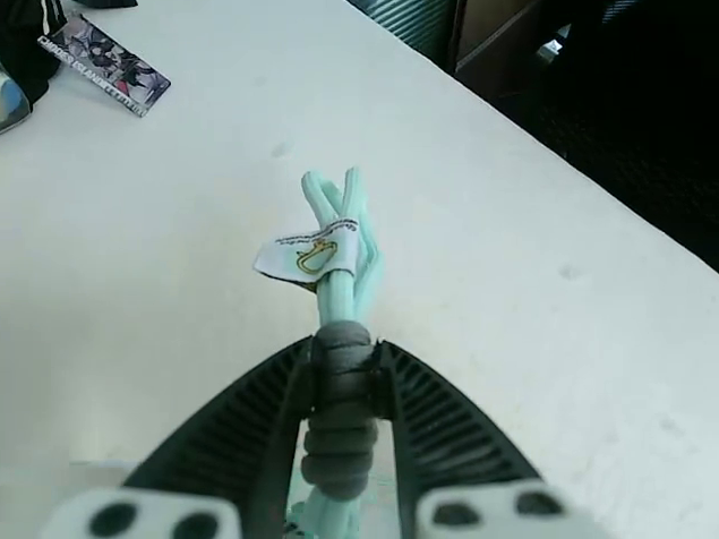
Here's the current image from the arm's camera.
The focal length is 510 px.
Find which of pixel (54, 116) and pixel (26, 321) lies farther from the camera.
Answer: pixel (54, 116)
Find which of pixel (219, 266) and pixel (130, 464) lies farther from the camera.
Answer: pixel (219, 266)
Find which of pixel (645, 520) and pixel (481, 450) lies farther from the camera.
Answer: pixel (645, 520)
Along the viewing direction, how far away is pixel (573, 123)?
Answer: 71.7cm
